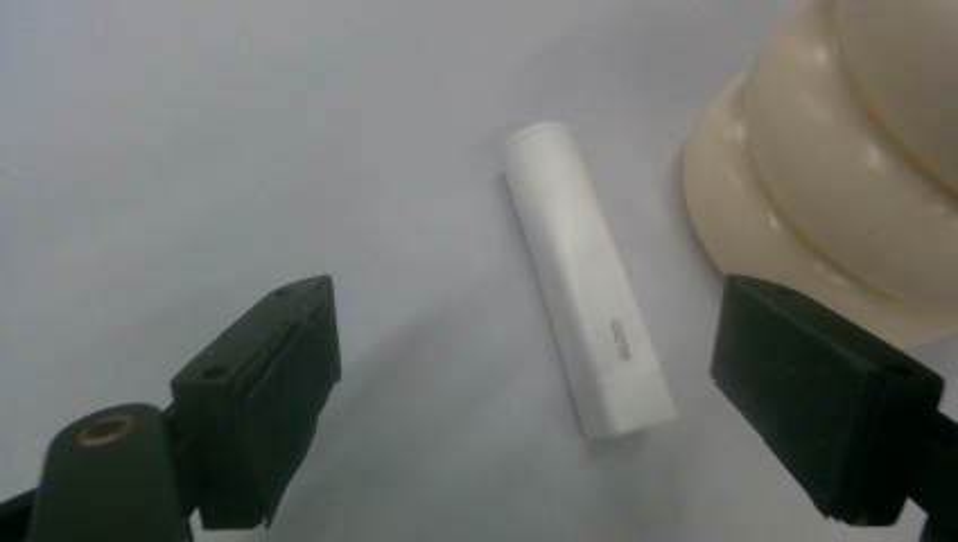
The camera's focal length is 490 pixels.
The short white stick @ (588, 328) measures 0.023 metres across.
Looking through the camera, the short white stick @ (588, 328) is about 0.125 metres away.
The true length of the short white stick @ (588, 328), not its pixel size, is 0.089 metres.
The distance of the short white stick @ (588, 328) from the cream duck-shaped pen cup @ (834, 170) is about 0.068 metres.
